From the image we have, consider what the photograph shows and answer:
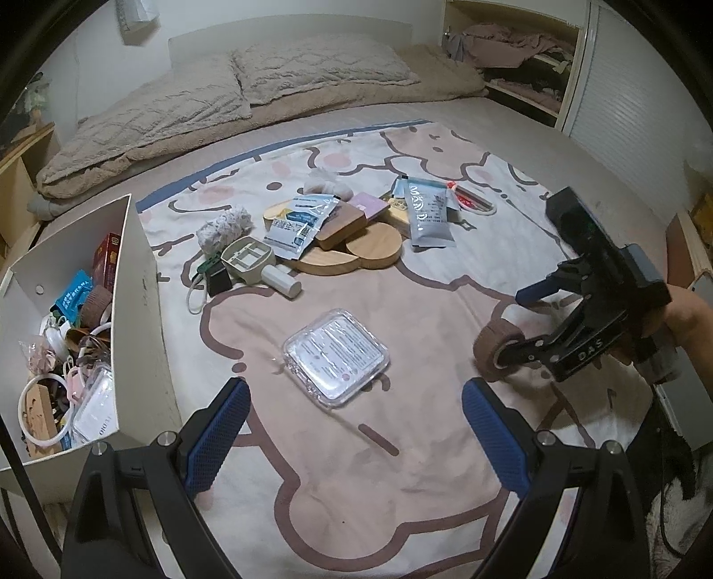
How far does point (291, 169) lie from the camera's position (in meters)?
0.427

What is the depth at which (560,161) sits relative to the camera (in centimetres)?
59.0

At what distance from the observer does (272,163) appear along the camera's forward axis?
427 mm

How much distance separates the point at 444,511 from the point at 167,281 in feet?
1.287

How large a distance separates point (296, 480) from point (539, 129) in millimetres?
1329

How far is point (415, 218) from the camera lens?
316mm

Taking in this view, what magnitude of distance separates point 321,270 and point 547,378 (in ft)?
0.869

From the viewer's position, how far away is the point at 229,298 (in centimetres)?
27.8

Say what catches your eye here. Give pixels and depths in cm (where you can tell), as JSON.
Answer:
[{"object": "white tube", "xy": [280, 279], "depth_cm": 27.5}, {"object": "clear plastic case", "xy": [337, 357]}, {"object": "white storage box", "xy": [134, 320], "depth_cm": 17.2}, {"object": "black clip", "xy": [219, 279], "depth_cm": 27.5}, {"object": "shelf", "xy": [524, 99], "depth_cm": 84.7}]

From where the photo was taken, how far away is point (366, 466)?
7.17 inches

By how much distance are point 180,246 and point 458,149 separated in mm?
580

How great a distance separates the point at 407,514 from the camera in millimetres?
158

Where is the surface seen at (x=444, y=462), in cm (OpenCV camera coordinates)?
(7.1, 12.3, 18.2)

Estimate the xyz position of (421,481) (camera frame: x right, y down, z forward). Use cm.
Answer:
(5.2, 13.5, 17.4)

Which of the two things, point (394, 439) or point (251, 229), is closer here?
point (394, 439)

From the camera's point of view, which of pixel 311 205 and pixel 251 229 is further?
pixel 251 229

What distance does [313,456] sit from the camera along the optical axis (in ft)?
0.612

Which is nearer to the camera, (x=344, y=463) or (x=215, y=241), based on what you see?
(x=344, y=463)
